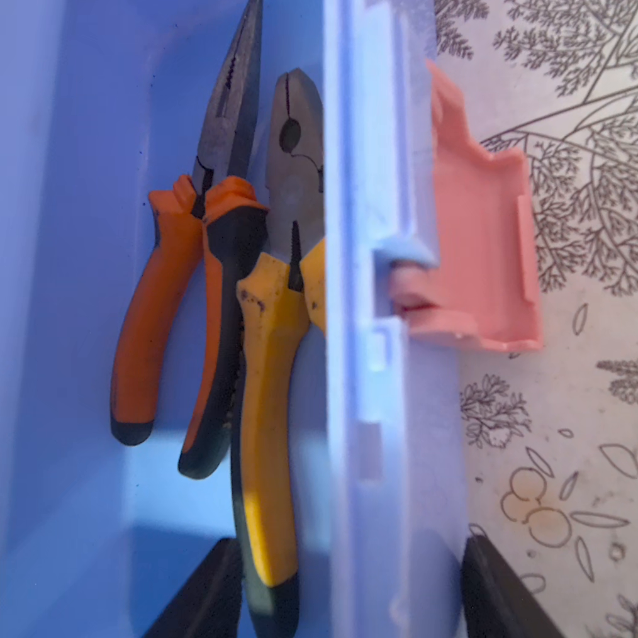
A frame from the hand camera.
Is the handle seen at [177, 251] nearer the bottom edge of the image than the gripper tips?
no
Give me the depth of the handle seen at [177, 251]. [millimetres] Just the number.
151
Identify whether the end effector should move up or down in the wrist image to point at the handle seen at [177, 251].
up
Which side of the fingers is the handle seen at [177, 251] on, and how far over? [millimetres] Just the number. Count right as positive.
-61
